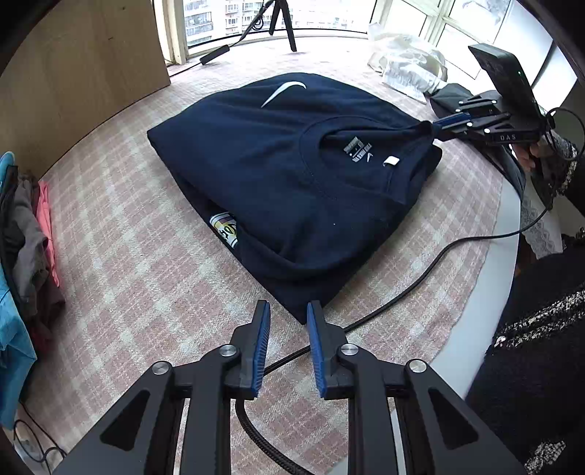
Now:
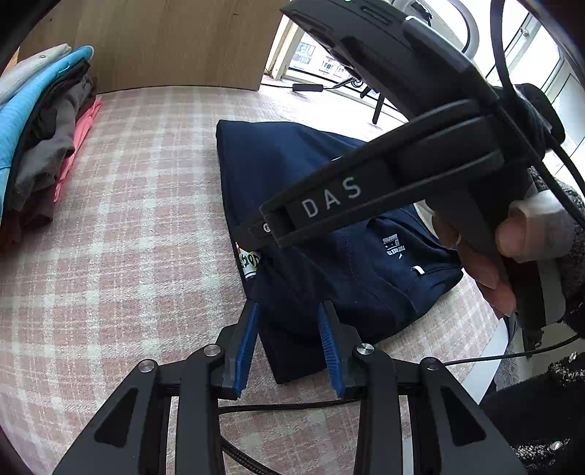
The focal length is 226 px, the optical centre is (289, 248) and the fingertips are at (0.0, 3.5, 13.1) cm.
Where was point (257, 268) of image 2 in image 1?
[237, 234]
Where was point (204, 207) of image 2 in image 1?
[173, 210]
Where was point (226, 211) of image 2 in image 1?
[192, 201]
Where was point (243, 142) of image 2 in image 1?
[175, 137]
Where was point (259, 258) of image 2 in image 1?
[235, 224]
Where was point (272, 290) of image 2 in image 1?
[258, 251]
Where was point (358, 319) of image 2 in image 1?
[344, 235]
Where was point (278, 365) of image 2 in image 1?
[293, 309]
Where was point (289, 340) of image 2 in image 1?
[291, 286]
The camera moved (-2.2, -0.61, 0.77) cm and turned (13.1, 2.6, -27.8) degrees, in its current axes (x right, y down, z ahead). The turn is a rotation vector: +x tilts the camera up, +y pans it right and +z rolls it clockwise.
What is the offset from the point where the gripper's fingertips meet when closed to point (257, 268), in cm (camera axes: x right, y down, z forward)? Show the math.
Same point in image 1: (237, 234)
Lens distortion: small
With the camera's turn undone = (237, 234) rotated by (-13.1, -2.6, 27.8) degrees = (227, 259)
Parallax in x = 227 − 257 = -30 px
Pixels from centre = 227 − 289 = -62 px
Depth = (focal length × move right − pixels from centre × move ahead) ÷ parallax = (226 × (-2.2) − (-62) × 0.77) ÷ (-30) = (-497.2 − (-47.74)) ÷ (-30) = -449.46 ÷ (-30) = 15.0 cm
Right of the camera = (x − centre x) × depth ÷ focal length = (257 − 289) × 15.0 ÷ 226 = -2.1 cm
Down from the camera = (y − centre y) × depth ÷ focal length = (268 − 248) × 15.0 ÷ 226 = 1.3 cm
Offset = (right, down, depth) − fingertips = (-2.1, 1.3, 15.0) − (0.0, 3.5, 13.1) = (-2.1, -2.2, 1.9) cm
Is that point where the fingertips would close? no
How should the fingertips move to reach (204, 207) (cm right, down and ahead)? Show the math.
Same point in image 1: (173, 210)
Lens distortion: too large to triangulate
Depth by eye ≈ 16.9 cm
Right of the camera ≈ -6.7 cm
Down from the camera ≈ -3.3 cm
Offset = (right, down, depth) − fingertips = (-6.7, -3.3, 16.9) − (0.0, 3.5, 13.1) = (-6.7, -6.8, 3.8) cm
Is that point where the fingertips would close? no
